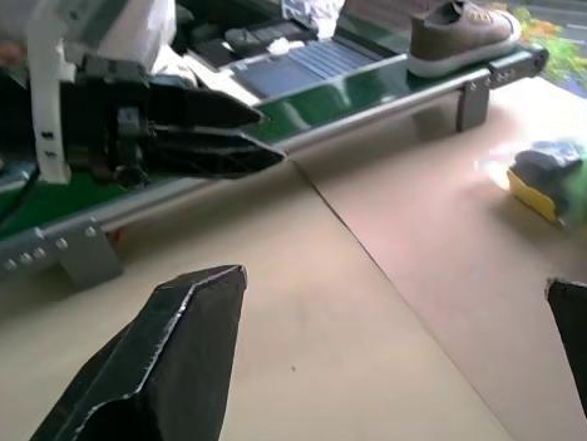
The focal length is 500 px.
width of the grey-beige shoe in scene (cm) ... 7.3
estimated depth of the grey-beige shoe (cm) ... 54.7
